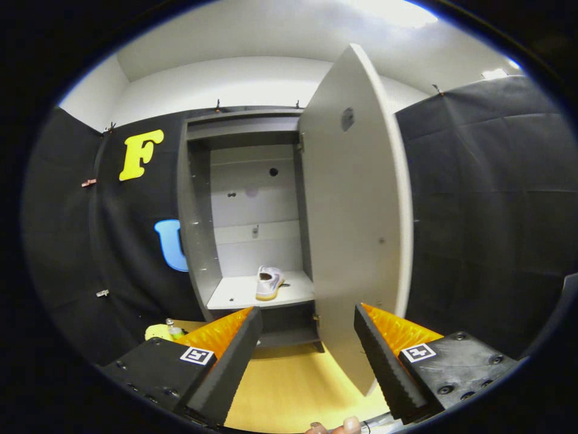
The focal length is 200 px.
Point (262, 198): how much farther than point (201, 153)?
16.6 centimetres
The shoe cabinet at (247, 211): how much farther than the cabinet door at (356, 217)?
50.1 centimetres
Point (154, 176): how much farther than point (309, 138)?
37.2 centimetres
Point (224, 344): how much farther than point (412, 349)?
2.9 centimetres
